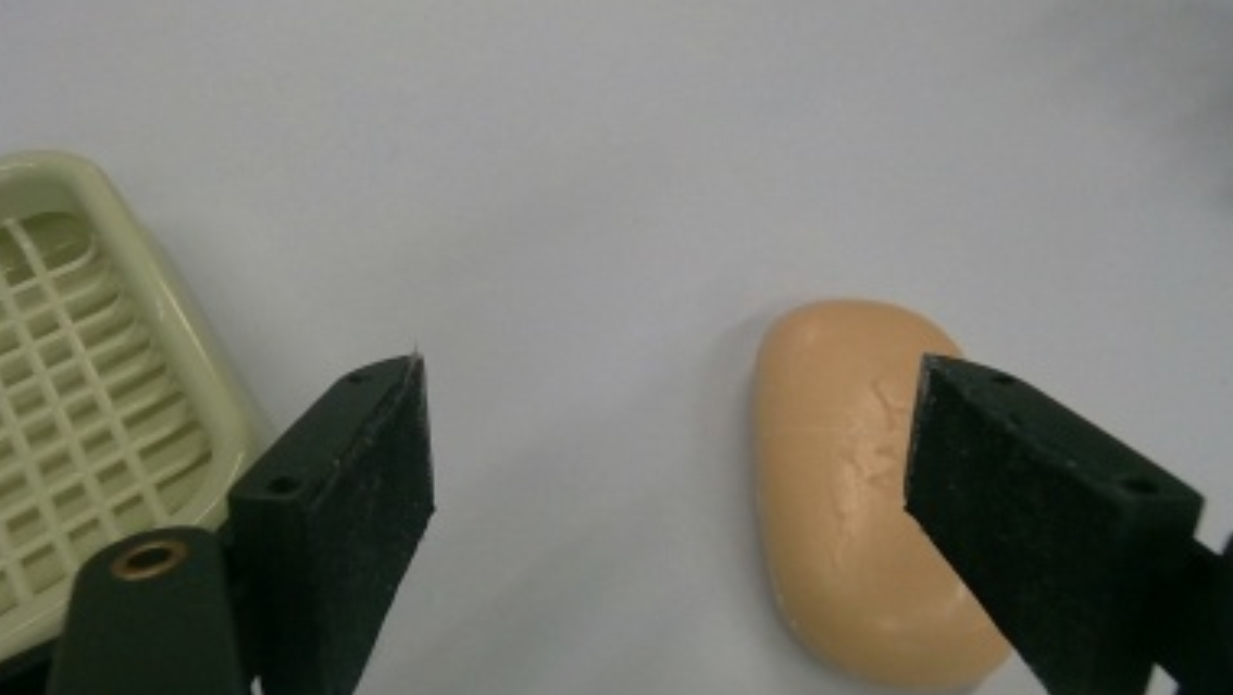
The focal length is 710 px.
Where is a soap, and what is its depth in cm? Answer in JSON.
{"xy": [879, 608], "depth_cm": 13.8}
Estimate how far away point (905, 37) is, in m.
0.276
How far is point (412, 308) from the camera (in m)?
0.194
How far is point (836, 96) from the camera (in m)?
0.255
